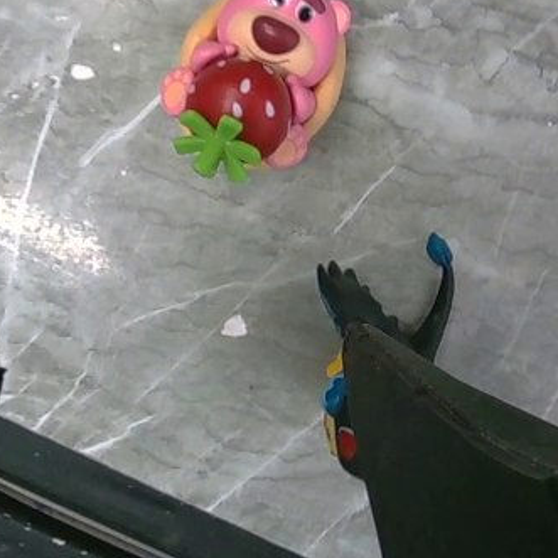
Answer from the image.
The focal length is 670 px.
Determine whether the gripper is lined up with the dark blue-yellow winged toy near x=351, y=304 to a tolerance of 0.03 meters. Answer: No
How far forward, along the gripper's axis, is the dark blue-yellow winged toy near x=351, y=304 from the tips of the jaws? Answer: Approx. 4.0 centimeters
